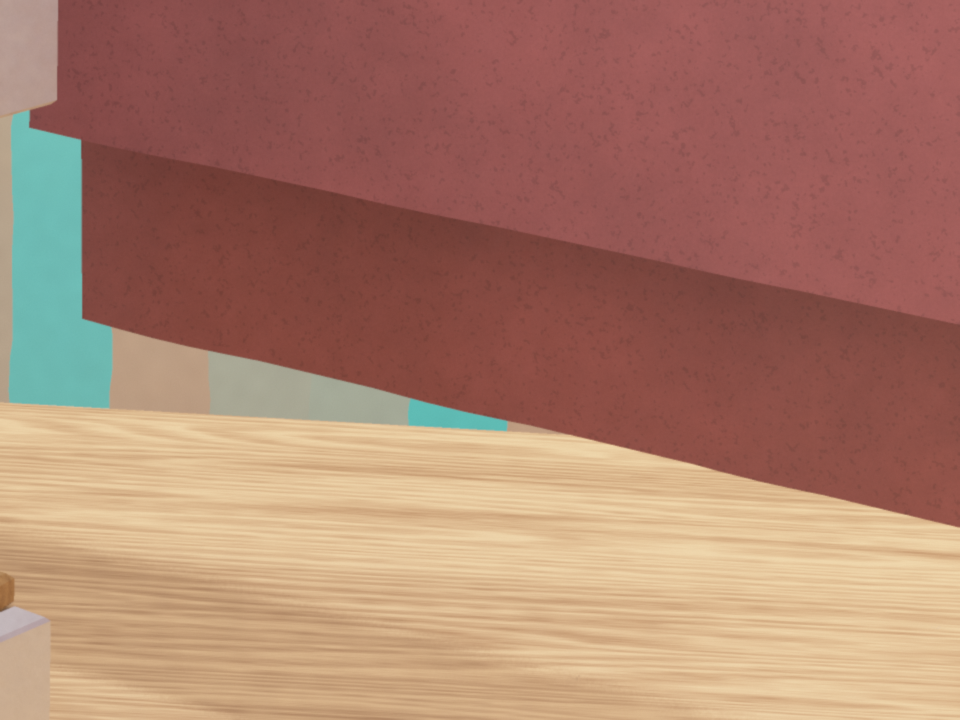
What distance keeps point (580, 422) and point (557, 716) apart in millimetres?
170

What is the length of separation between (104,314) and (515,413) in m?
0.136

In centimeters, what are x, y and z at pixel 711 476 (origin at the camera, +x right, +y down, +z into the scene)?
(8.4, 4.2, 136.7)

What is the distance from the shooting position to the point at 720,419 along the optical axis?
0.999 m

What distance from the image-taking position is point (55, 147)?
63.02 inches

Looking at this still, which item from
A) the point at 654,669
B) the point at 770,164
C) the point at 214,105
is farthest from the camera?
the point at 654,669

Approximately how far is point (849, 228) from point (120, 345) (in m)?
0.736

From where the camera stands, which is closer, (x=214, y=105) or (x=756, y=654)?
(x=214, y=105)

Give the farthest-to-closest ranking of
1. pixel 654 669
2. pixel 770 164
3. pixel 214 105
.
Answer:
pixel 654 669
pixel 214 105
pixel 770 164

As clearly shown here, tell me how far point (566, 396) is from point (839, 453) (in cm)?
8.1

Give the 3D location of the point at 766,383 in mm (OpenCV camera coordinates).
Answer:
(75, 6, 989)

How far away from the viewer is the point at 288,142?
1012 millimetres

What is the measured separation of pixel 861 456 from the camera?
98.2 centimetres

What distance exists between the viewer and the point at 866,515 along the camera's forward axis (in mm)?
1338

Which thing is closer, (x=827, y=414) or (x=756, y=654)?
(x=827, y=414)

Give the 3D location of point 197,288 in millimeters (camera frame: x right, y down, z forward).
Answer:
(-80, -20, 1071)

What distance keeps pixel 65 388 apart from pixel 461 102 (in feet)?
2.238

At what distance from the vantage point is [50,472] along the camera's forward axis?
4.393 ft

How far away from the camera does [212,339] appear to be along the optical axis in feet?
3.524

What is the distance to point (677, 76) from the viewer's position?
950 mm

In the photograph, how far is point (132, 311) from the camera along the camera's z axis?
3.560 feet

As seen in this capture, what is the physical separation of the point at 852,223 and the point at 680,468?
0.443 meters

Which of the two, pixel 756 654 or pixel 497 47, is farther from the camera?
pixel 756 654
